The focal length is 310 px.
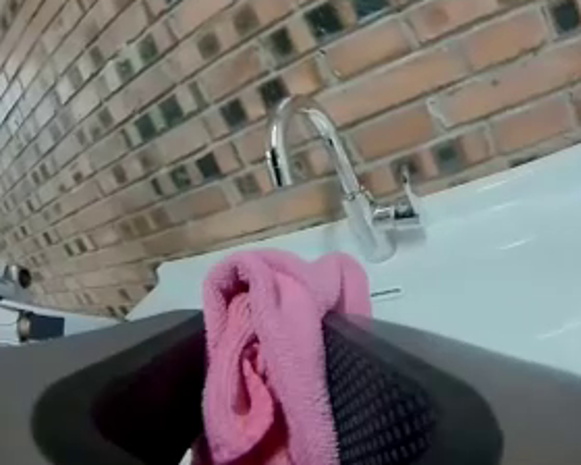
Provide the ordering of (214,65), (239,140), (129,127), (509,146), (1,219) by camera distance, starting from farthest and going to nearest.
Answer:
(1,219), (129,127), (239,140), (214,65), (509,146)

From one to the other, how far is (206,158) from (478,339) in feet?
1.624

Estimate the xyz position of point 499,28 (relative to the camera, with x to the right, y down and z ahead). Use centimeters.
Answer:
(27.6, -24.5, 30.6)

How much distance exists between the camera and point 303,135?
1.536 ft

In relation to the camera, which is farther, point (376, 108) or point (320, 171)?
point (320, 171)

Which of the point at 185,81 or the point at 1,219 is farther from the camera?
the point at 1,219

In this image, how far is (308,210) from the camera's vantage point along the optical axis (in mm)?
536

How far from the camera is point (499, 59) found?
327 millimetres

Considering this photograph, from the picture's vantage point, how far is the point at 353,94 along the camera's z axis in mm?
412

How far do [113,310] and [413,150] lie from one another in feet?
3.325

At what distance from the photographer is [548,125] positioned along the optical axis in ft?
1.145

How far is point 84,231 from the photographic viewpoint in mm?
805

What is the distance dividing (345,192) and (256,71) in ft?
0.755

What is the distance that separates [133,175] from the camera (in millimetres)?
628

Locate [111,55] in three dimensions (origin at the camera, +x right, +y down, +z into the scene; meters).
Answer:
(-0.356, -0.335, 0.490)

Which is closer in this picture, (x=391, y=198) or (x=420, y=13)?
(x=420, y=13)

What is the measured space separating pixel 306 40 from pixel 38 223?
1058mm

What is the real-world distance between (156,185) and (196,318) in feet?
1.932

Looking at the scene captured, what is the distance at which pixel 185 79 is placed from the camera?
0.475 m

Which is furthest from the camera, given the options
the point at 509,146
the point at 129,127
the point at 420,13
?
the point at 129,127

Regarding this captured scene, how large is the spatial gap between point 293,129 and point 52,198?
0.791 m

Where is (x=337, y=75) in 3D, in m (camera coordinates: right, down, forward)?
(0.070, -0.220, 0.405)

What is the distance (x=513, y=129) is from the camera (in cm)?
36.9
